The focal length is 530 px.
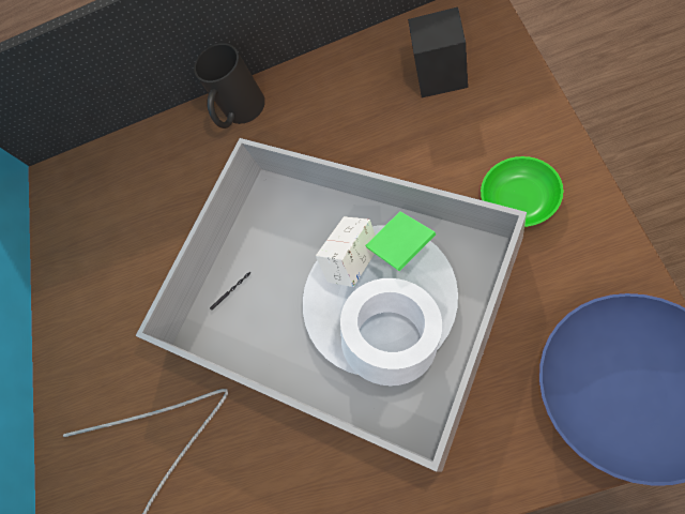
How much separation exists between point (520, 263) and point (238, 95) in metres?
0.474

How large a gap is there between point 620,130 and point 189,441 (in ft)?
4.233

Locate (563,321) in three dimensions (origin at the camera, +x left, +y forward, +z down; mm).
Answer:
(-241, 578, 71)

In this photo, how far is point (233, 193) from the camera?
0.766 metres

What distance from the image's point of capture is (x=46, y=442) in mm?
737

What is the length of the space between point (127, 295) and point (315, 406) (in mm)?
338

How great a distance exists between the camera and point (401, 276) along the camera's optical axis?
689 millimetres

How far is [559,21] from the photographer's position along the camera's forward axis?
1.553m

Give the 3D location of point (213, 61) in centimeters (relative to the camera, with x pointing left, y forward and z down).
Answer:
(19.6, 81.4, -29.7)

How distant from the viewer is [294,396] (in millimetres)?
671

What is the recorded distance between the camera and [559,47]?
1.522 metres

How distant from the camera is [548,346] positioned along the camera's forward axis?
22.62 inches

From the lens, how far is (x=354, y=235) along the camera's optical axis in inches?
25.47

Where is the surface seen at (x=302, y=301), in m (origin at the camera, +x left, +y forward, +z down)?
(0.054, 0.716, 0.060)

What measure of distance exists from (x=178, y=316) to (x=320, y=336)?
20.6 cm

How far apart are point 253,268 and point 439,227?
26.4 cm

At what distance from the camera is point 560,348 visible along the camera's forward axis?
59.4 centimetres
